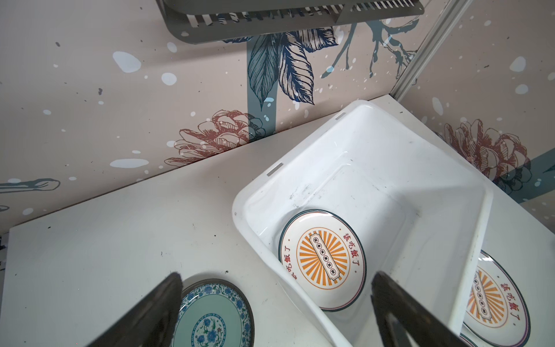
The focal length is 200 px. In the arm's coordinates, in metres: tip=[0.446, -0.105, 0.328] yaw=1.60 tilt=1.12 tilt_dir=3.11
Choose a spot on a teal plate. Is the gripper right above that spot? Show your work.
Teal plate: pixel (214, 317)
Spot straight below the gripper: (254, 315)
Error right in the image ≈ -0.067 m
Error up in the image ≈ -0.002 m
Image right, in the arm's axes = (cos(yaw), sin(yaw)) = (cos(1.60), sin(1.60)) = (-0.029, 1.000)
Image up, in the arm's axes = (-sin(yaw), cos(yaw)) = (-1.000, -0.029)
Move = error right × image right + error up × image up = -0.067 × (-0.029, 1.000) + (-0.002) × (-1.000, -0.029) = (0.004, -0.067) m
Goal = tip + move = (0.446, -0.105) + (0.004, -0.067) = (0.450, -0.172) m
Length of the move = √(0.004² + (-0.067)²) = 0.067 m
Lined up (within 0.02 m)? 0.067 ≥ 0.02, so no
